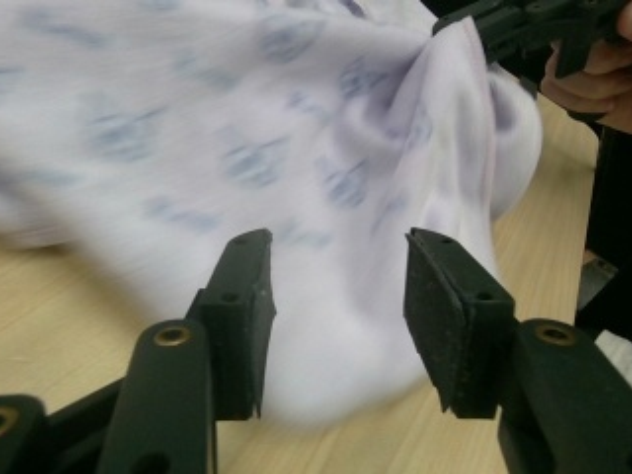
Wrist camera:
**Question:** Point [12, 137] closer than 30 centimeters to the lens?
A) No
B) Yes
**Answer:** B)

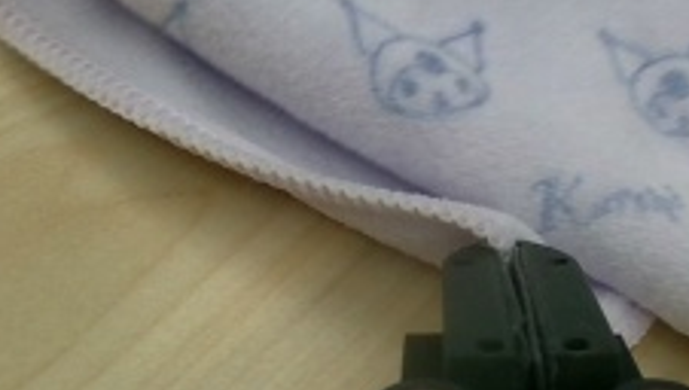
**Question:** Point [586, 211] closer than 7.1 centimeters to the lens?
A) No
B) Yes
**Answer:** A)

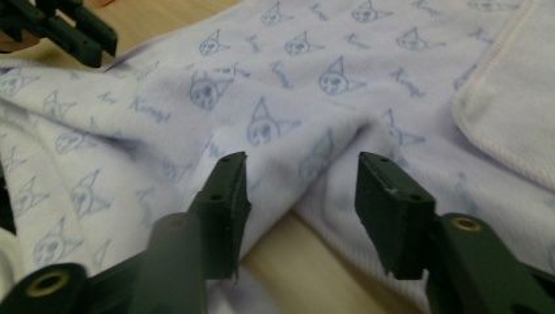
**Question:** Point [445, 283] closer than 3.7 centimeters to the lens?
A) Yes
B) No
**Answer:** B)

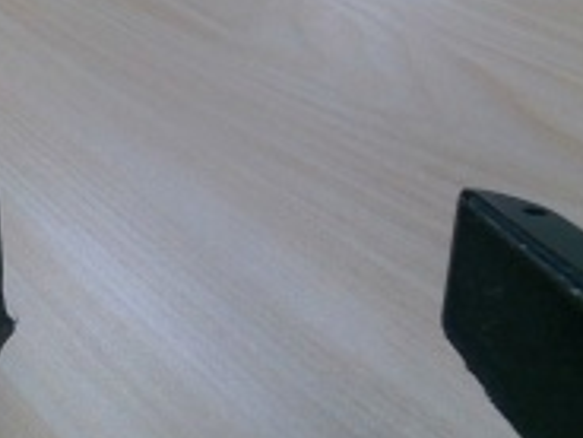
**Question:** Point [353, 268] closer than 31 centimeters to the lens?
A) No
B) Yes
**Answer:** B)

